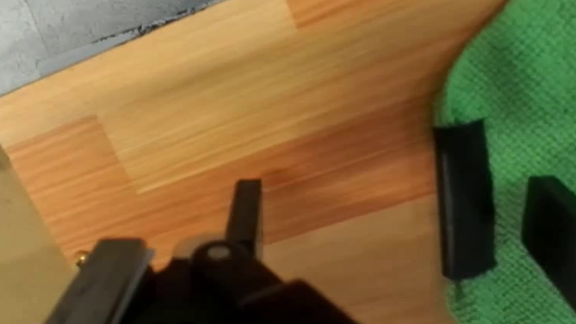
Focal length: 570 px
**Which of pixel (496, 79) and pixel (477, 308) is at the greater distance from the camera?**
pixel (477, 308)

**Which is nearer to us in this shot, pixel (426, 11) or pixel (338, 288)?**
pixel (426, 11)

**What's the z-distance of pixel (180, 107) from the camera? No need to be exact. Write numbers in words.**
seven inches

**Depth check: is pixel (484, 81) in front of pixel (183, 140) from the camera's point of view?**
yes

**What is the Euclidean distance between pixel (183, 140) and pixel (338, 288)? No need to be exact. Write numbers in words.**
three inches

